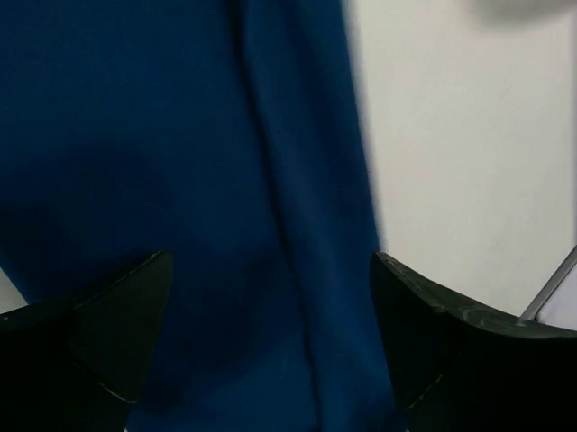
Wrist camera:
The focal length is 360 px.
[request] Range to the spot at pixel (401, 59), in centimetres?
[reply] about 27.0 cm
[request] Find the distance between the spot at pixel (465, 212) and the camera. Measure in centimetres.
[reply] about 35.5 cm
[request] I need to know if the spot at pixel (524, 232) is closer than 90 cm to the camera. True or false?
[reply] true
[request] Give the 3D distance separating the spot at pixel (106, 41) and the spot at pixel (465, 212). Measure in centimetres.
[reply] about 34.1 cm
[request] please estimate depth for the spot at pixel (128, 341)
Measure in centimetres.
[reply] about 11.0 cm
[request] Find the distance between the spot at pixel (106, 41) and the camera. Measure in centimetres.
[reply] about 13.7 cm
